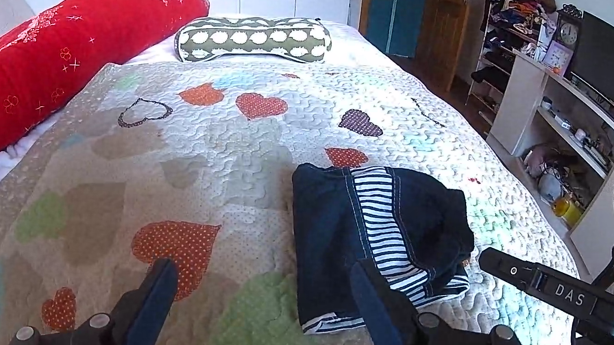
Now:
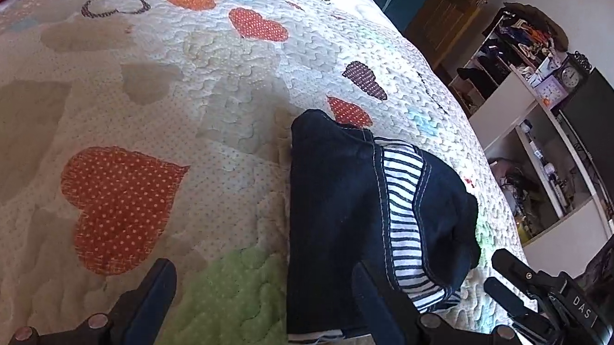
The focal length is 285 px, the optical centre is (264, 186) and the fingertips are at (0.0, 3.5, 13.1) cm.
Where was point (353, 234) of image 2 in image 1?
[339, 245]
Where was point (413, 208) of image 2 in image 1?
[392, 215]
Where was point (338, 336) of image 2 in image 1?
[334, 318]
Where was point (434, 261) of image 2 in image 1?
[422, 253]
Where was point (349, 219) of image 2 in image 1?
[334, 235]
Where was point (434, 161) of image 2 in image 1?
[407, 174]
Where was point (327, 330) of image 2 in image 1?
[324, 314]
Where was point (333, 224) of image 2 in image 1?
[322, 242]
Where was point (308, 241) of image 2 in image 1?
[305, 257]
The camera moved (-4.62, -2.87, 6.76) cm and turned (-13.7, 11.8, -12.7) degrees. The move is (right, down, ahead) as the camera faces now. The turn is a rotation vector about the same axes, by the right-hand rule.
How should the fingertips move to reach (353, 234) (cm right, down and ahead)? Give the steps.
In image 1: (339, 245)
Lens distortion: small
With the camera's turn undone = (339, 245) rotated by (13.7, -11.8, 12.7) degrees = (271, 184)
Parallax in x = 271 - 353 = -82 px
Pixels from centre = 271 - 264 = 7 px
Depth = (focal length * move right - pixels from centre * move ahead) / parallax = (285 * (-4.62) - 7 * 6.76) / (-82) = (-1316.7 - 47.32) / (-82) = -1364.02 / (-82) = 16.6 cm
Right of the camera ~ 5.5 cm
Down from the camera ~ 3.0 cm
Offset = (right, down, depth) - fingertips = (5.5, 3.0, 16.6) - (0.0, 3.5, 13.1) = (5.5, -0.5, 3.5) cm
Would closing now pinch that exact spot? no
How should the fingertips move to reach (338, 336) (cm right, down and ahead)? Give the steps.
In image 1: (334, 318)
Lens distortion: significant, but it mostly cancels in the depth
With the camera's turn undone = (334, 318) rotated by (13.7, -11.8, 12.7) degrees = (251, 245)
Parallax in y = 245 - 336 = -91 px
Pixels from centre = 245 - 186 = 59 px
Depth = (focal length * move down - pixels from centre * move ahead) / parallax = (285 * (-2.87) - 59 * 6.76) / (-91) = (-817.95 - 398.84) / (-91) = -1216.79 / (-91) = 13.4 cm
Right of the camera ~ 4.0 cm
Down from the camera ~ 8.1 cm
Offset = (right, down, depth) - fingertips = (4.0, 8.1, 13.4) - (0.0, 3.5, 13.1) = (4.0, 4.6, 0.3) cm
Would closing now pinch that exact spot? no
